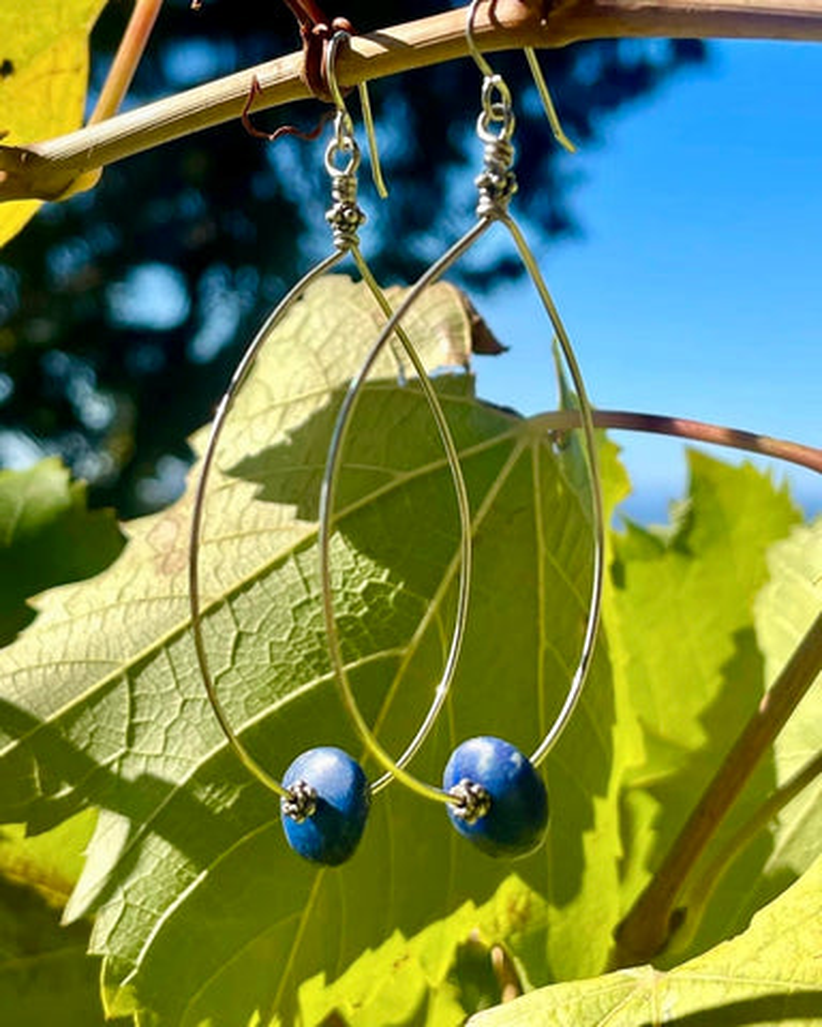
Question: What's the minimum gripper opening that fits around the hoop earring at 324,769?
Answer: 24 mm

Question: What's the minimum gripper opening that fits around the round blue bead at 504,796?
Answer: 9 mm

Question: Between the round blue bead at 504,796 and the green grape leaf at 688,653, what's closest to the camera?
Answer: the round blue bead

